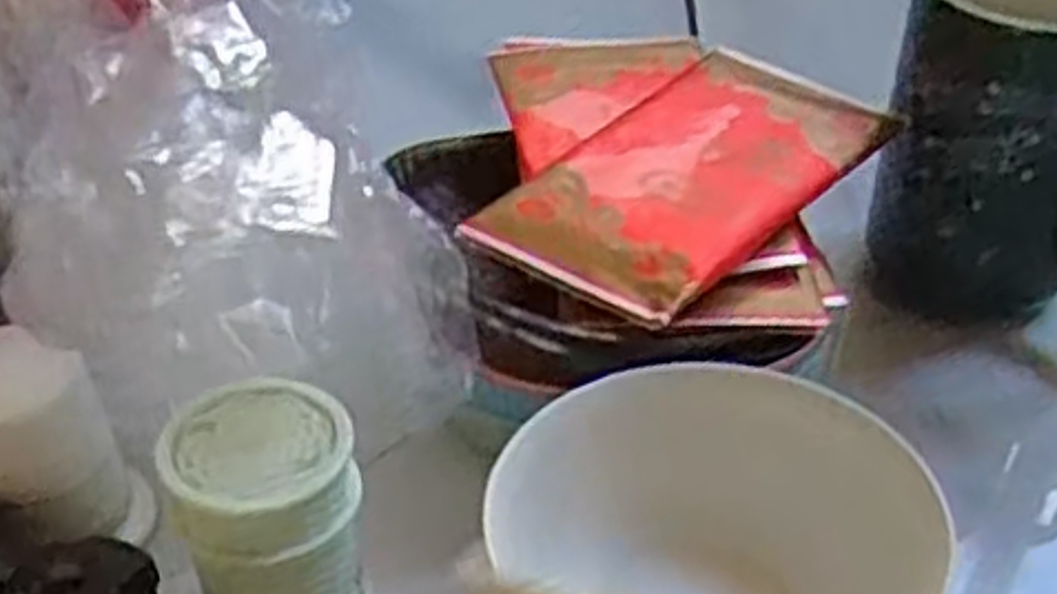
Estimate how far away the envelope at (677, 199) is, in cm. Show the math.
Endpoints: (512, 127), (900, 127)
Actual size ~ 12.5 cm
Size in pixels = 900 - 512 = 388 px
Focal length ~ 1300 px
Distance from the camera = focal length * actual size / size in pixels = 1300 * 12.5 / 388 = 41.9 cm
